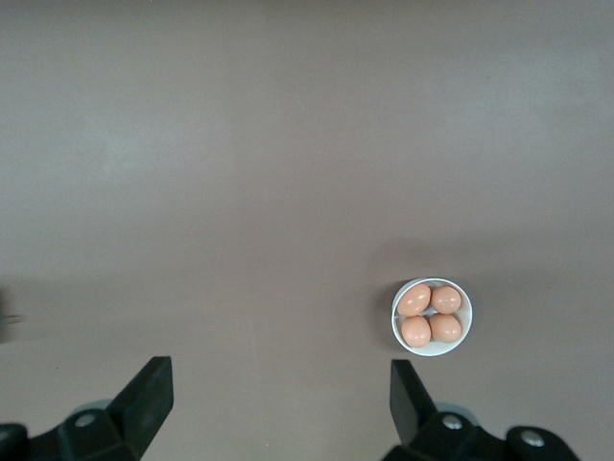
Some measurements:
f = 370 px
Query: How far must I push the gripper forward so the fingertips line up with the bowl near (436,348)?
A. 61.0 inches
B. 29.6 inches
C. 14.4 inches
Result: C
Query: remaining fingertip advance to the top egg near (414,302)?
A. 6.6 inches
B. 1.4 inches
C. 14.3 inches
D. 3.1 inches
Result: C
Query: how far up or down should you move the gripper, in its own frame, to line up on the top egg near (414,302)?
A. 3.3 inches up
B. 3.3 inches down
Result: B
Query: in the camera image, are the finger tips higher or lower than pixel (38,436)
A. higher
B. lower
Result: A
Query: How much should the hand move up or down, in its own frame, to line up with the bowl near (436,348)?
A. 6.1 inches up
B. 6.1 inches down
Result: B
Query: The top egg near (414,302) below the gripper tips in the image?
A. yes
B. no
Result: B
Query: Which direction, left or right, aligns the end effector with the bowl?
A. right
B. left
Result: A
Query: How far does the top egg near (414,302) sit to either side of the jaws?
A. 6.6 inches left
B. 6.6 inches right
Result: B
